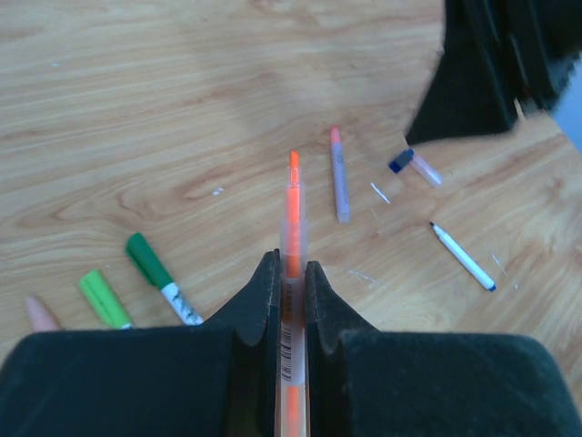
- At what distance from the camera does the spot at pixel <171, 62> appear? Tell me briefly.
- Looking through the camera, the spot at pixel <171, 62> is about 32.0 centimetres away.
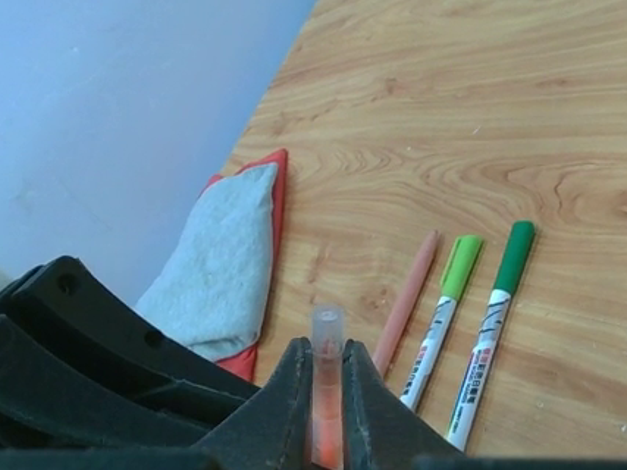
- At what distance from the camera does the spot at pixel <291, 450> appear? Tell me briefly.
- Looking through the camera, the spot at pixel <291, 450> is about 7.8 centimetres away.
